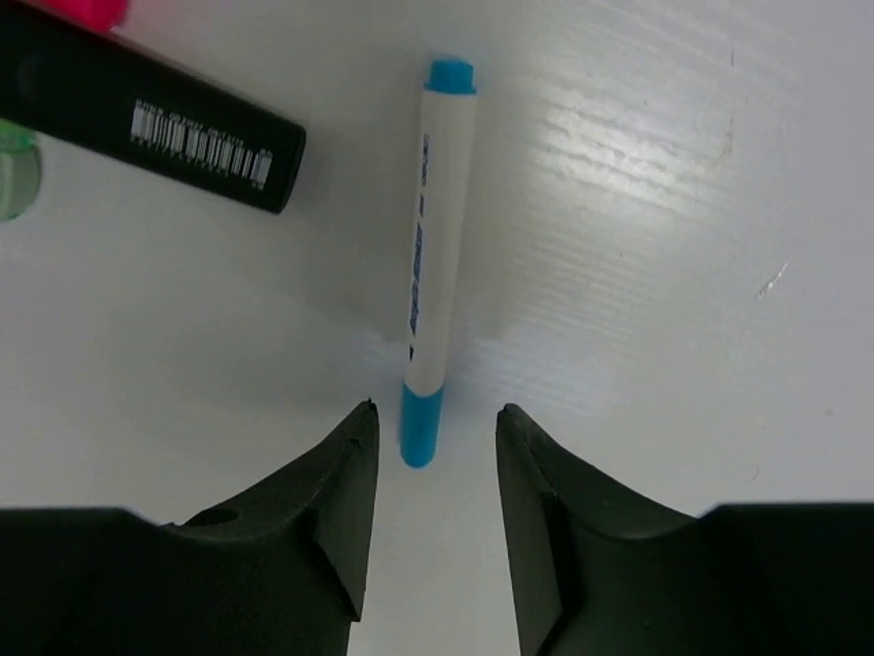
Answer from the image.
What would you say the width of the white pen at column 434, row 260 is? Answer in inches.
0.5

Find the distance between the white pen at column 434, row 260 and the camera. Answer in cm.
14.9

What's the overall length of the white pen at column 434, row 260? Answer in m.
0.123

